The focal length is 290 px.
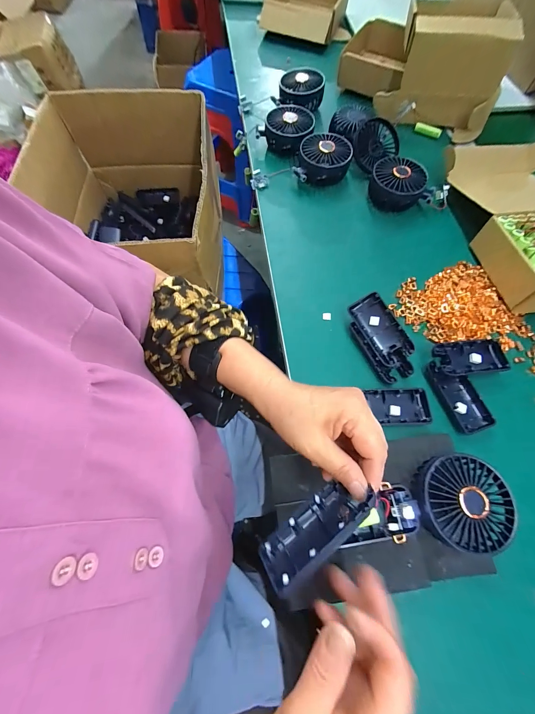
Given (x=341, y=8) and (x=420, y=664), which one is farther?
(x=341, y=8)

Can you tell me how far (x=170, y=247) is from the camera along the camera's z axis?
1.224ft

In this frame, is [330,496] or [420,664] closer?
[330,496]

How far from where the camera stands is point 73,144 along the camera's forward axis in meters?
0.545

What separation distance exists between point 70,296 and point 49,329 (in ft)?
0.084

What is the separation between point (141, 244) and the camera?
366mm

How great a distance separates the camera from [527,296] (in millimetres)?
373

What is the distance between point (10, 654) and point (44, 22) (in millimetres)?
2218

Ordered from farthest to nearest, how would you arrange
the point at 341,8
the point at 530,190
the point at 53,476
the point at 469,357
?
the point at 341,8, the point at 530,190, the point at 469,357, the point at 53,476

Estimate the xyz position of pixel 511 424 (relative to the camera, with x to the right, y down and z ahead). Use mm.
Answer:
(299, 83, 350)

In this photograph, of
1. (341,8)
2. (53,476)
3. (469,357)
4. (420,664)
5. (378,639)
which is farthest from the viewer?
(341,8)

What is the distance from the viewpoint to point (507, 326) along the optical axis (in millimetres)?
393

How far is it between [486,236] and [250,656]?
29.46 inches

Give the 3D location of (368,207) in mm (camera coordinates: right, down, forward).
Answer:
(170, -253, 482)

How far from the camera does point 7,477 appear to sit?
13.8 centimetres

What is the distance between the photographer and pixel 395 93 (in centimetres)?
53.2

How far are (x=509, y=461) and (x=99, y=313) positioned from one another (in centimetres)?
45.7

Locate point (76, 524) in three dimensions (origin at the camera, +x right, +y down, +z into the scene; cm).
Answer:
(-10.8, 9.5, 16.1)

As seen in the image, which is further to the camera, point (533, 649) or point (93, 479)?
point (533, 649)

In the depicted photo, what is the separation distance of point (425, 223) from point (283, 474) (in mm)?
446

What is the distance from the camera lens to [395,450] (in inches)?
12.98

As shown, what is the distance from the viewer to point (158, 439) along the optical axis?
8.37 inches

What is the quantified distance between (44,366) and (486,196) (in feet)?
2.149
